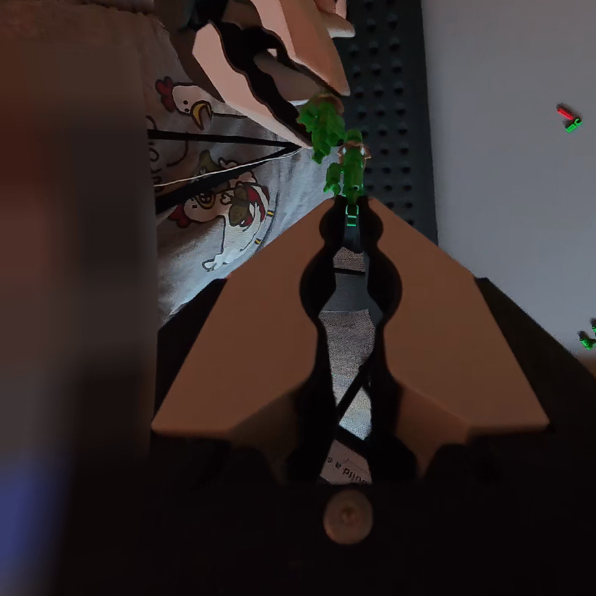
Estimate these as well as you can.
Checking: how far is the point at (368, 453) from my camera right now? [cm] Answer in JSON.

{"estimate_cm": 71.3}

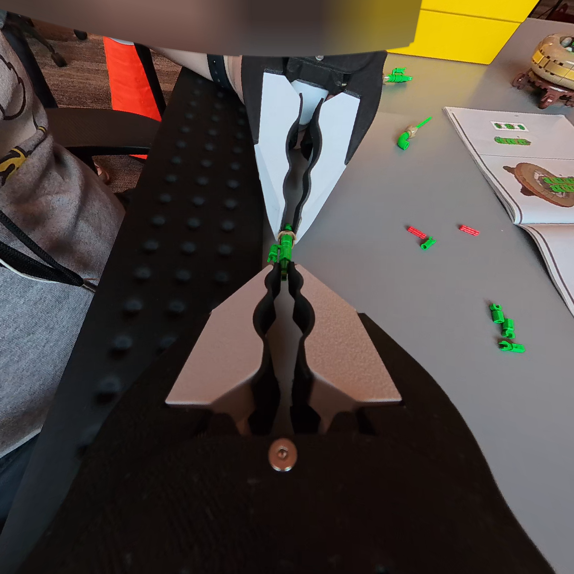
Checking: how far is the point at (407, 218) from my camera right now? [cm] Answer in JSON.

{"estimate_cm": 22.1}

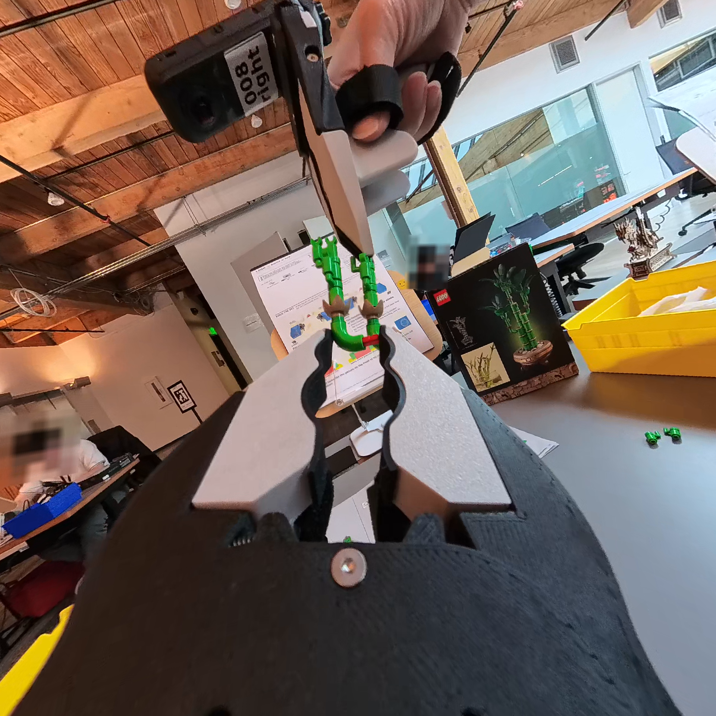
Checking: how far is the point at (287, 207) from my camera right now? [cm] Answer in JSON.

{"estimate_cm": 455.0}

